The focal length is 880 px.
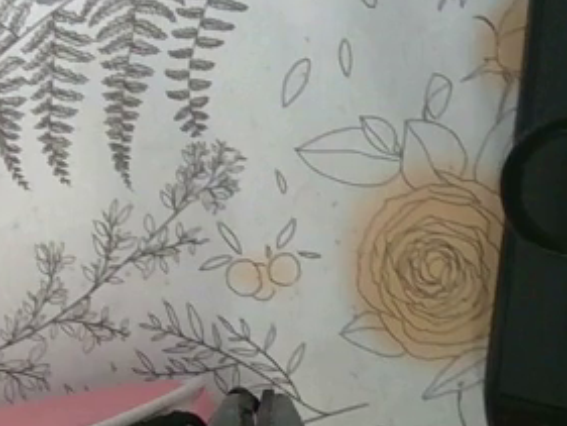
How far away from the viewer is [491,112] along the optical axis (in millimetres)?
207

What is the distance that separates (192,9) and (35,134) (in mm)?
54

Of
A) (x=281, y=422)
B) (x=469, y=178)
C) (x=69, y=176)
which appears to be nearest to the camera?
(x=281, y=422)

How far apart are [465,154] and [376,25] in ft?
0.124

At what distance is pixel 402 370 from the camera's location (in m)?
0.207

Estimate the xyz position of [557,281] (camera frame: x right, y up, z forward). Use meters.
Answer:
(0.057, -0.014, 0.182)

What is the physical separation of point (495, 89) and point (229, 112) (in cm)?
6.5

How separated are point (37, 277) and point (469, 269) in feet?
0.374

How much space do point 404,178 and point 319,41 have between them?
0.131 feet

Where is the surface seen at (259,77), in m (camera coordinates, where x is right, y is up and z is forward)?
(-0.006, 0.033, 0.222)

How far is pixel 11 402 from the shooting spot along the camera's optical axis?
0.234 metres

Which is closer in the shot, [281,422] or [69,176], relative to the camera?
[281,422]

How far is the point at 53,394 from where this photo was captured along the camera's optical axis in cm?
23.1

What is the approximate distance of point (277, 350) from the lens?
0.216m

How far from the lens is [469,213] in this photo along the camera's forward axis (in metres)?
0.206

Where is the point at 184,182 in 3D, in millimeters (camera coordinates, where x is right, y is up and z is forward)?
(-25, 7, 225)

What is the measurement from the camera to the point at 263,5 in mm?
223

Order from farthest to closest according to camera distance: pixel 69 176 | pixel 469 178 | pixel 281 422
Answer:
pixel 69 176 > pixel 469 178 > pixel 281 422

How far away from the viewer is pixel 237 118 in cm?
22.3

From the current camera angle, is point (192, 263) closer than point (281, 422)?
No

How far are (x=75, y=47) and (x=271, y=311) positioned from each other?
0.088 meters

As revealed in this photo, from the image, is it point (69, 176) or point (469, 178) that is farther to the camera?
point (69, 176)

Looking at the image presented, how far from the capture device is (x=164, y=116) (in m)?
0.228
